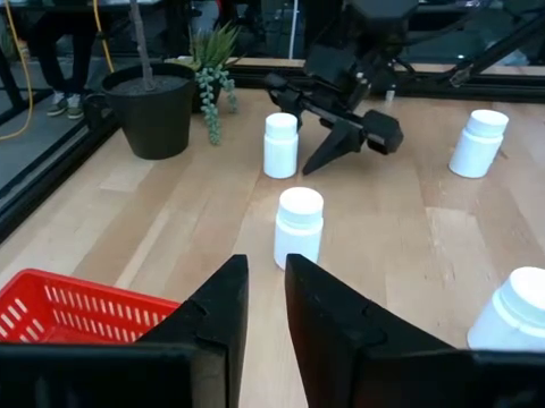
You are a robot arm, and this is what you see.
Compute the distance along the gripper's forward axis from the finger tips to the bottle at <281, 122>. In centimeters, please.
about 31.9 centimeters
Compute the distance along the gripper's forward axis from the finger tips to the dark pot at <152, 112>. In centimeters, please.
about 35.2 centimeters
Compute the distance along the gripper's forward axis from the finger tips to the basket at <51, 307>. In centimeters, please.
about 14.1 centimeters
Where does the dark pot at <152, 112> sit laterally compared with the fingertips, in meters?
left by 0.095 meters
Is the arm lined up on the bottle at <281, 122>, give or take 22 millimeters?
nope
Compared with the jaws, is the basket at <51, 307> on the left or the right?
left
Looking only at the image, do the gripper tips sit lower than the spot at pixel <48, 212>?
yep
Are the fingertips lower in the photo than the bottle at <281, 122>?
yep
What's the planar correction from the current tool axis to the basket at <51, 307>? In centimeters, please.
left by 14.2 centimeters and down by 11.3 centimeters
